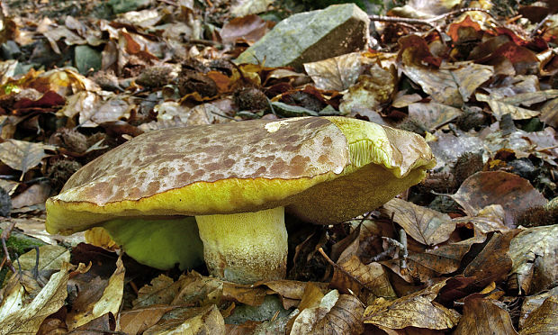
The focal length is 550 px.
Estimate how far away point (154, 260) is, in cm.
35.4
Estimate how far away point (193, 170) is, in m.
0.239
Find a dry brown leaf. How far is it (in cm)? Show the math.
Position in the image: (412, 312)
Edge pixels: (364, 313), (456, 312)
Apparent size = √((456 − 364)² + (313 − 312)²) = 92 px
Actual size ≈ 4.3 cm
Distance from the camera = focal length × actual size ÷ apparent size = 550 × 4.3 ÷ 92 = 25.7 cm
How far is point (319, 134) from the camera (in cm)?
24.6
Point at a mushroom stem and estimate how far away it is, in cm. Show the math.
Position in the image: (245, 245)
Edge pixels: (202, 240), (287, 248)
Apparent size = √((287 − 202)² + (248 − 240)²) = 85 px
Actual size ≈ 4.8 cm
Distance from the camera = focal length × actual size ÷ apparent size = 550 × 4.8 ÷ 85 = 31.1 cm
